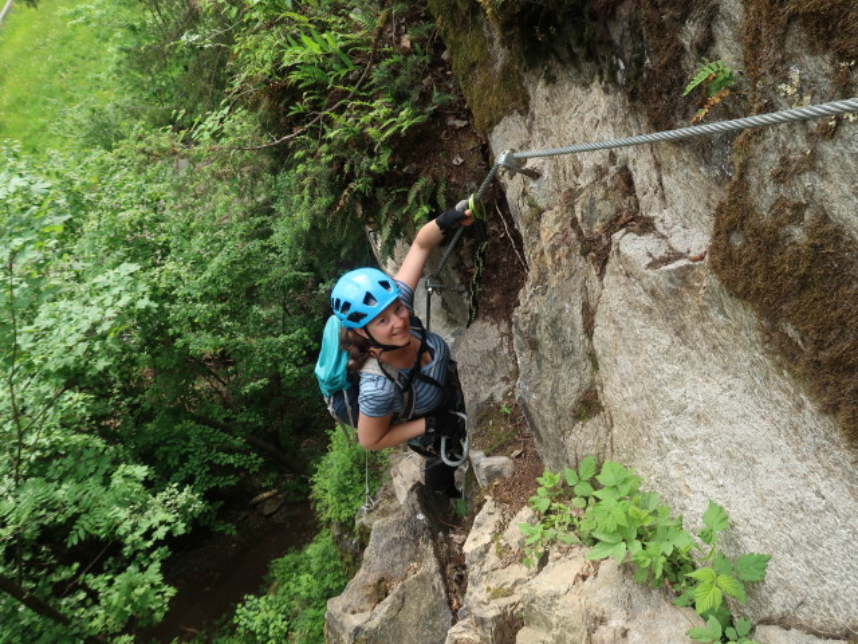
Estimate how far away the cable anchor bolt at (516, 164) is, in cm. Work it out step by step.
Endpoints: (496, 160), (541, 175)
Actual size ≈ 39.6 cm
Apparent size = √((541 − 496)² + (175 − 160)²) = 47 px
Focal length ≈ 540 px
Distance from the camera = focal length × actual size ÷ apparent size = 540 × 39.6 ÷ 47 = 455.0 cm
